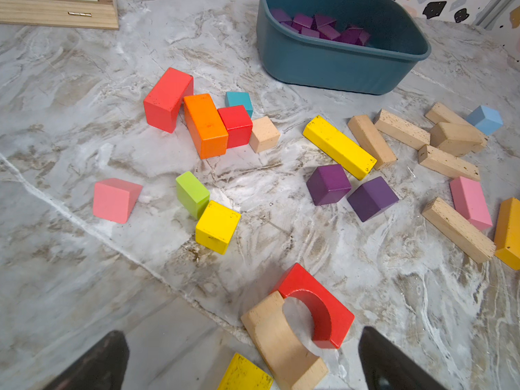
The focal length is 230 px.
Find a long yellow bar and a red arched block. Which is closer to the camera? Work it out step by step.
Long yellow bar: pixel (338, 146), depth ≈ 27.6 cm
Red arched block: pixel (167, 98), depth ≈ 23.7 cm
Depths: 23.7 < 27.6
Closer: red arched block
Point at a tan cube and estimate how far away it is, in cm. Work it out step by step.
Position in the image: (264, 133)
Opposite edges: (250, 138), (276, 128)
Span in the image = √((276 − 250)² + (138 − 128)²) = 28 px
Real span ≈ 3.2 cm
Distance from the camera = focal length × real span / span in the image = 230 × 3.2 / 28 = 26.3 cm
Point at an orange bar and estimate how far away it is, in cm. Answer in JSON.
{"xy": [205, 125], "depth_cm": 23.2}
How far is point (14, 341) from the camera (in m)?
0.155
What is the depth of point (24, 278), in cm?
17.1
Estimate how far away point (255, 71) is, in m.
0.334
